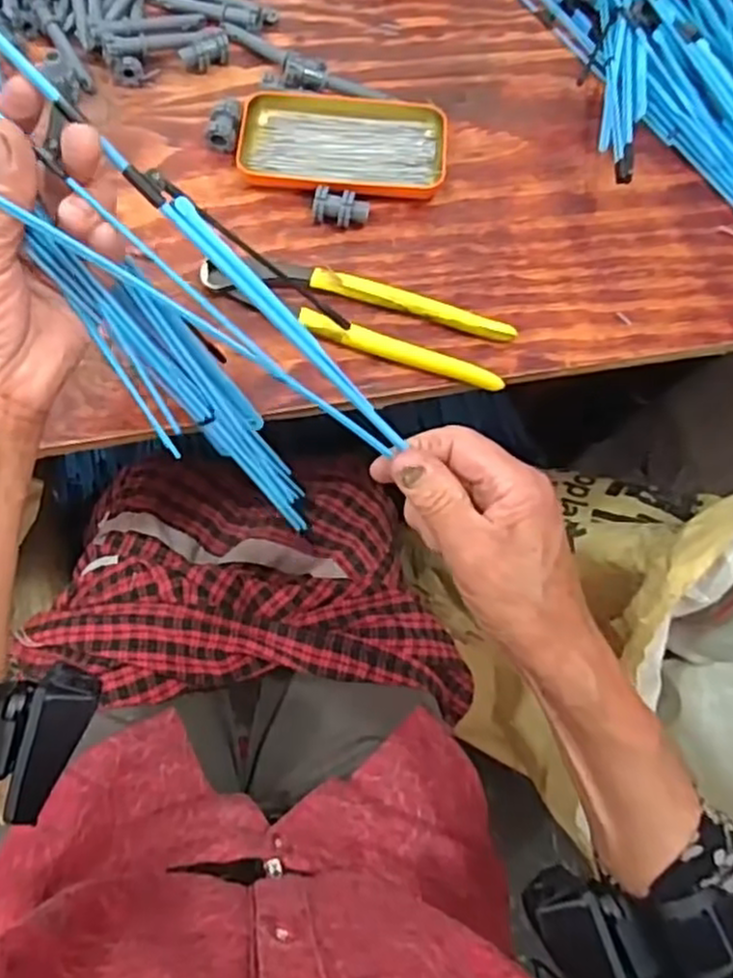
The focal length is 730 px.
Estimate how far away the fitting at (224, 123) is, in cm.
53.3
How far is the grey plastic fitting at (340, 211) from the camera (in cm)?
50.4
